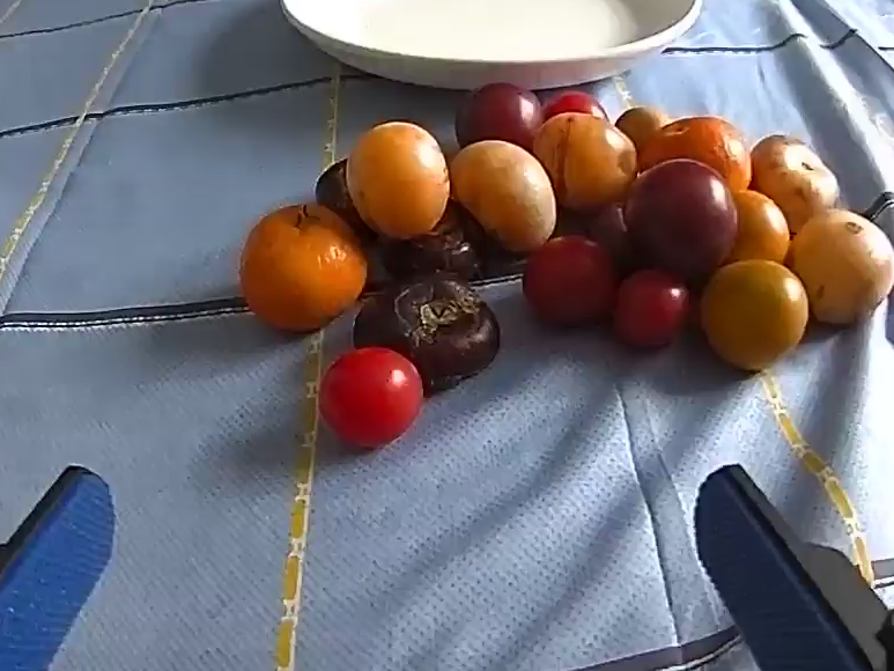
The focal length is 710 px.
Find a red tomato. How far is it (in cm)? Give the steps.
Location: (371, 397)
Edges: (333, 433), (407, 359)
Span in pixels = √((407 − 333)² + (433 − 359)²) = 105 px
Physical span ≈ 3.2 cm
Distance = focal length × physical span ÷ span in pixels = 710 × 3.2 ÷ 105 = 21.6 cm
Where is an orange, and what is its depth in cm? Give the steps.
Location: (301, 267)
Edges: (246, 305), (353, 230)
Span in pixels = √((353 − 246)² + (305 − 230)²) = 131 px
Physical span ≈ 4.6 cm
Distance = focal length × physical span ÷ span in pixels = 710 × 4.6 ÷ 131 = 24.9 cm
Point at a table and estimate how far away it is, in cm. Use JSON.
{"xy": [134, 163], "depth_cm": 35.5}
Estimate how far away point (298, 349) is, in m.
0.255
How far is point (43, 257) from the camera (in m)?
0.307
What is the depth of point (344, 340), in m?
0.257
